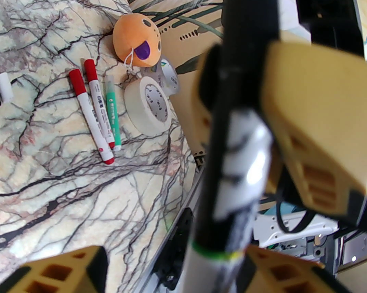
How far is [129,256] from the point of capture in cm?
29.5

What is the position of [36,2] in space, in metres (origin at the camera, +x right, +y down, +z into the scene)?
(-0.221, -0.220, 0.233)

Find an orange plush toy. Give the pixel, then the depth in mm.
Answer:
[137,41], 366 mm

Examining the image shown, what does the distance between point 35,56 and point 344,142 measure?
31.7 centimetres

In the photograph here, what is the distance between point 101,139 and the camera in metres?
0.299

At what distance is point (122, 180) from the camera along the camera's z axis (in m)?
0.338

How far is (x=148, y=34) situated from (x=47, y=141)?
0.852ft

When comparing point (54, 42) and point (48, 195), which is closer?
point (48, 195)

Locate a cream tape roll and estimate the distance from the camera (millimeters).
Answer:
(147, 104), 401 millimeters

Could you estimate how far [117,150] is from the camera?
0.335 meters

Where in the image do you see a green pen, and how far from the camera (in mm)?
(113, 116), 342 mm

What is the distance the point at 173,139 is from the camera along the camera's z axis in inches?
21.90

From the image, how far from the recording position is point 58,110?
254 millimetres

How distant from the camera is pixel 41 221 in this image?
7.52 inches

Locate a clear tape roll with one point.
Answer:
[171,75]

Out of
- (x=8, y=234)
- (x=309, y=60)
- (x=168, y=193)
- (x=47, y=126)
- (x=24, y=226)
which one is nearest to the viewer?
(x=309, y=60)

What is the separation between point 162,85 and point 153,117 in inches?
4.88

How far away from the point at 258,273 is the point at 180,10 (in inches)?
26.30

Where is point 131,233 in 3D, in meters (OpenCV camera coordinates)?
(-0.077, 0.131, 0.318)

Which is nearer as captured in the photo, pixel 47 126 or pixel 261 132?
pixel 261 132

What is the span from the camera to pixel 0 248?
0.445ft
